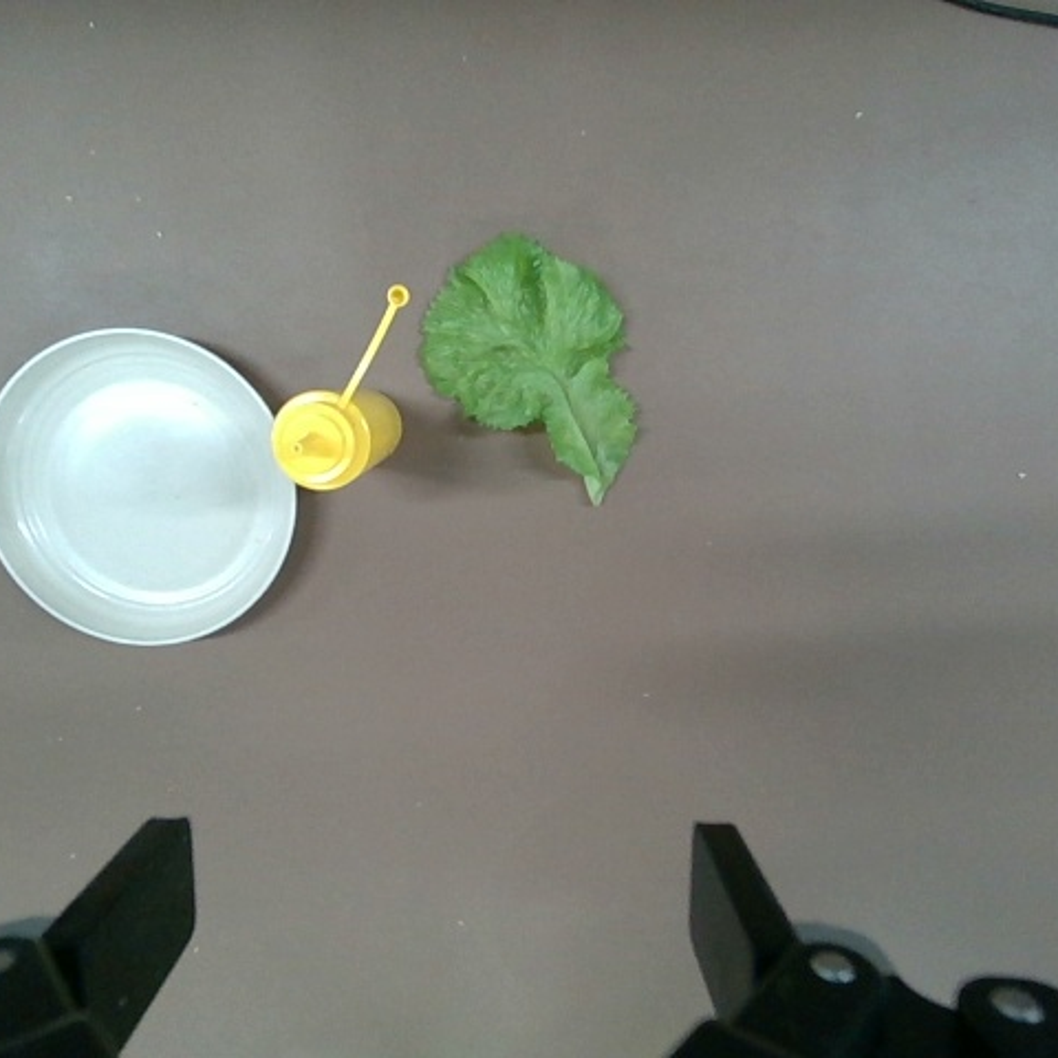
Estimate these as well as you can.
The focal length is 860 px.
**Question:** Estimate the offset from the camera to the yellow squeeze bottle in inches, expressed along x forward, y right, z up.
**Answer:** [15.8, -3.2, 1.7]

**Question:** Hey, could you tell me where the leaf sits relative to the gripper camera? Give me x, y, z in inches, with the axes defined as x forward, y right, z up.
**Answer:** [20.4, 0.4, 4.9]

